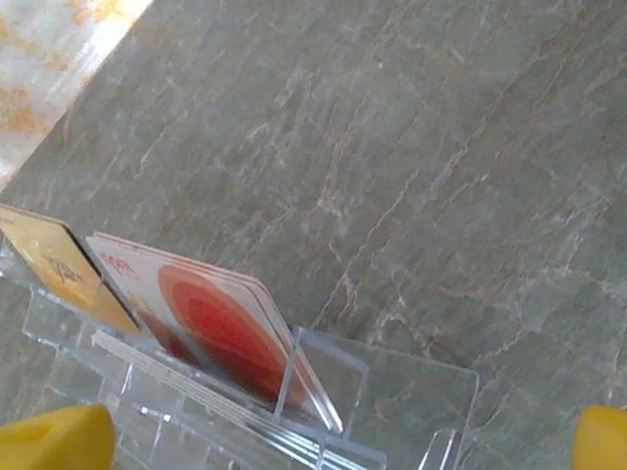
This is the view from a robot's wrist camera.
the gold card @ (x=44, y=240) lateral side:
Left.
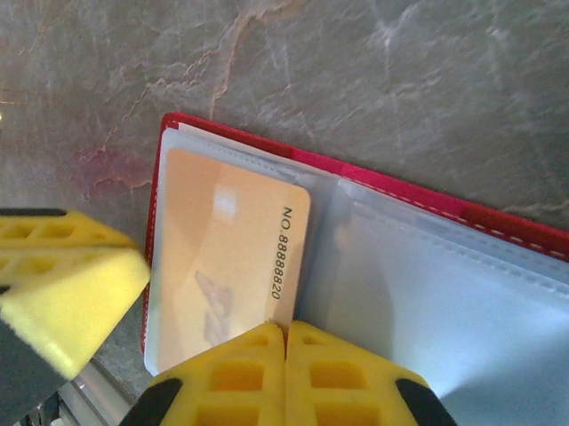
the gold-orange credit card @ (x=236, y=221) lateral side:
Left.
